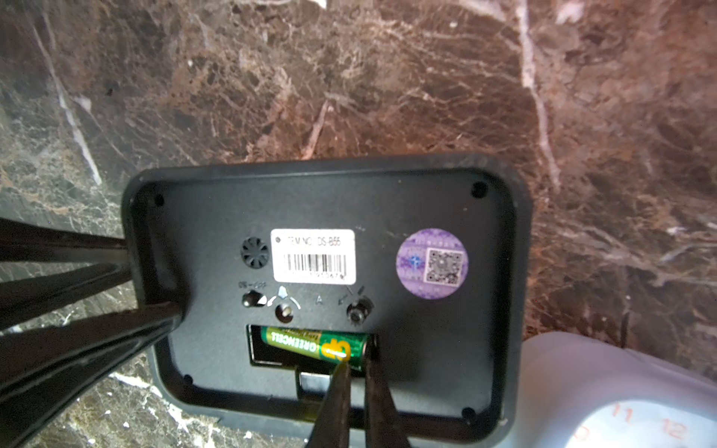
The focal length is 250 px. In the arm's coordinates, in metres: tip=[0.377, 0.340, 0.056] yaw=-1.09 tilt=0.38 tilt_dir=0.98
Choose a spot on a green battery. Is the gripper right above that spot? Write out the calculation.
Green battery: at (314, 344)
Spot straight below the gripper: (356, 373)
Gap right in the image: about -0.017 m
Gap up in the image: about 0.009 m
Image right, in the arm's axes = (cos(yaw), sin(yaw)) = (cos(-1.09), sin(-1.09)) = (0.462, -0.887)
Image up, in the arm's axes = (-sin(yaw), cos(yaw)) = (0.887, 0.462)
Move = gap right * image right + gap up * image up = -0.017 * (0.462, -0.887) + 0.009 * (0.887, 0.462) = (0.000, 0.019) m
Goal = tip + move = (0.377, 0.340) + (0.000, 0.019) = (0.377, 0.359) m
Distance to move = sqrt(0.000^2 + 0.019^2) = 0.019 m
Lined up (within 0.02 m)? 0.019 < 0.02, so yes
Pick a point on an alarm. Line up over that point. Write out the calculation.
Alarm: at (348, 268)
Spot straight below the gripper: (356, 373)
Gap right in the image: about -0.003 m
Gap up in the image: about 0.038 m
Image right, in the arm's axes = (cos(yaw), sin(yaw)) = (cos(-1.09), sin(-1.09)) = (0.462, -0.887)
Image up, in the arm's axes = (-sin(yaw), cos(yaw)) = (0.887, 0.462)
Move = gap right * image right + gap up * image up = -0.003 * (0.462, -0.887) + 0.038 * (0.887, 0.462) = (0.032, 0.020) m
Goal = tip + move = (0.377, 0.340) + (0.032, 0.020) = (0.409, 0.360) m
Distance to move = sqrt(0.032^2 + 0.020^2) = 0.038 m
Already lined up (within 0.02 m)? 0.038 >= 0.02, so no
